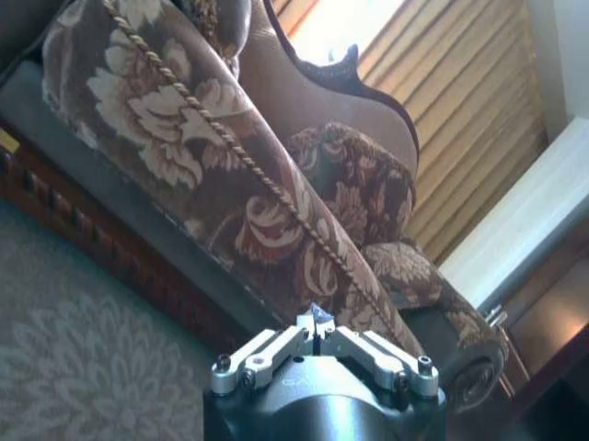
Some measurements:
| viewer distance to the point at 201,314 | 70.4 cm. |
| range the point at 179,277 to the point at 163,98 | 31.5 cm. |
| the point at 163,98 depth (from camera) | 46.6 cm. |
